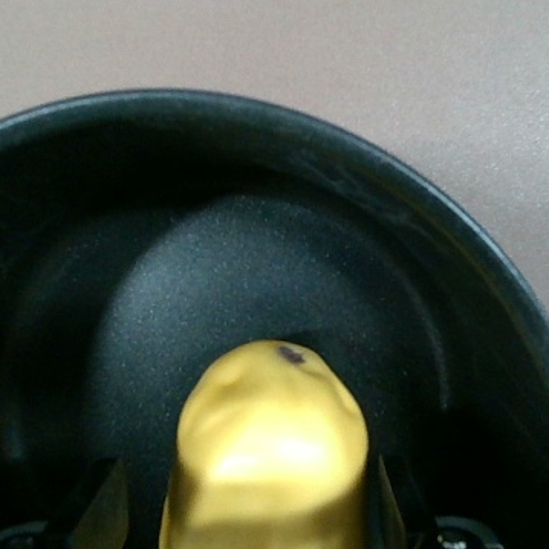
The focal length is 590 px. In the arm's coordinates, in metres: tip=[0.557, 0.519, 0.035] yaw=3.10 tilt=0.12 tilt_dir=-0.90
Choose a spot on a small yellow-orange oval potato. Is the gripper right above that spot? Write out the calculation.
Small yellow-orange oval potato: pixel (262, 485)
Going straight down, the gripper lands at: (251, 479)
Offset right in the picture ≈ 0.006 m
Offset up in the picture ≈ 0.008 m
Picture right, in the arm's axes = (cos(yaw), sin(yaw)) = (cos(3.10), sin(3.10)) = (-0.999, 0.042)
Picture up, in the arm's axes = (-sin(yaw), cos(yaw)) = (-0.042, -0.999)
Move = offset right × picture right + offset up × picture up = 0.006 × (-0.999, 0.042) + 0.008 × (-0.042, -0.999) = (-0.006, -0.008) m
Goal = tip + move = (0.557, 0.519) + (-0.006, -0.008) = (0.551, 0.511) m
Distance to move = √((-0.006)² + (-0.008)²) = 0.010 m
Lined up (within 0.02 m)? 0.010 < 0.02, so yes
